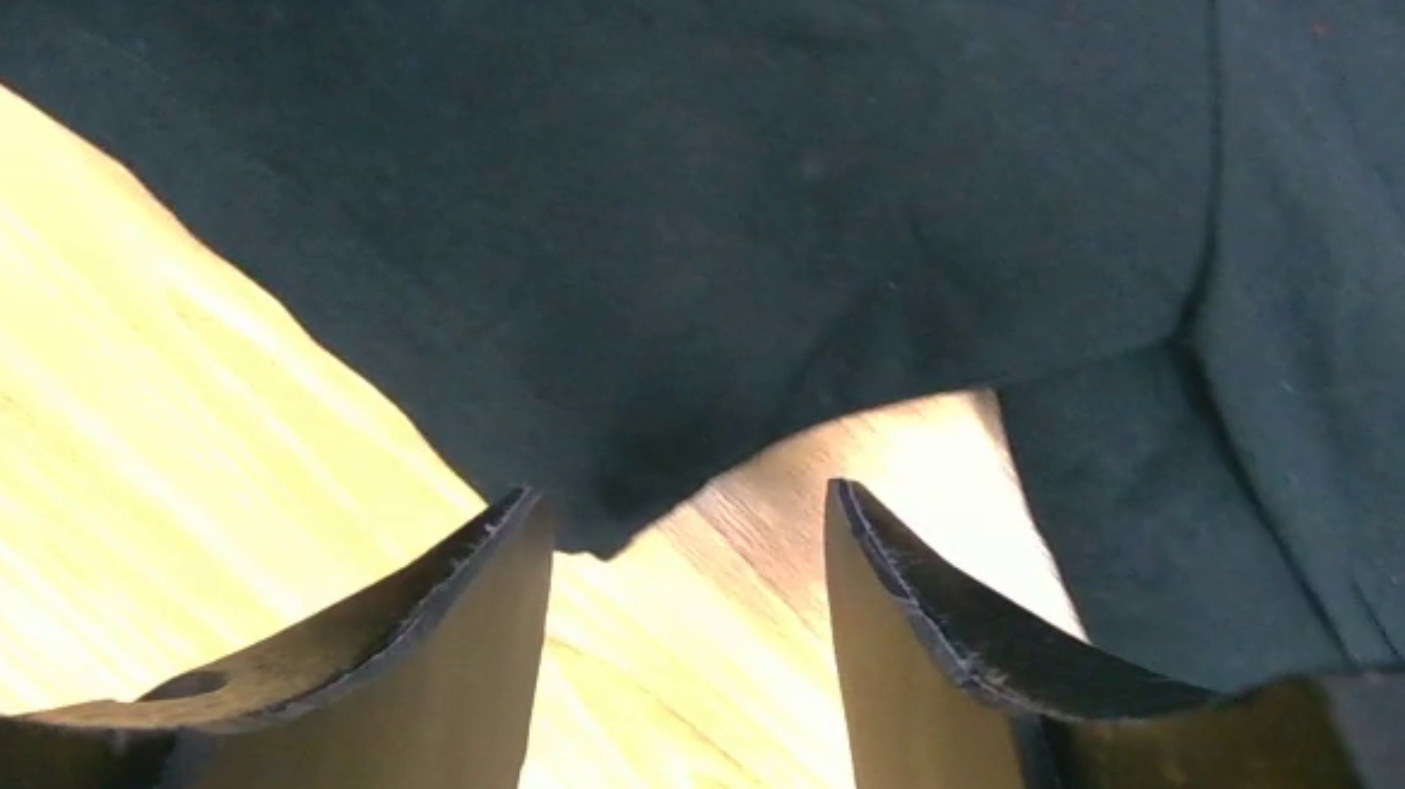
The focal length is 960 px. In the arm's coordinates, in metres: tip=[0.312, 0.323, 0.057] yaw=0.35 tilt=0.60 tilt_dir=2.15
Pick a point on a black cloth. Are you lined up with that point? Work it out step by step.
Black cloth: pixel (670, 133)
Spot straight below the gripper: (710, 453)
Gap right in the image ~ -0.004 m
Gap up in the image ~ 0.056 m
Image right, in the arm's axes = (cos(yaw), sin(yaw)) = (cos(0.35), sin(0.35)) = (0.939, 0.343)
Image up, in the arm's axes = (-sin(yaw), cos(yaw)) = (-0.343, 0.939)
Move = gap right * image right + gap up * image up = -0.004 * (0.939, 0.343) + 0.056 * (-0.343, 0.939) = (-0.023, 0.051) m
New position = tip + move = (0.312, 0.323) + (-0.023, 0.051) = (0.289, 0.374) m
Length of the move = sqrt((-0.023)**2 + 0.051**2) = 0.056 m
Lined up (within 0.02 m)? 0.056 >= 0.02, so no
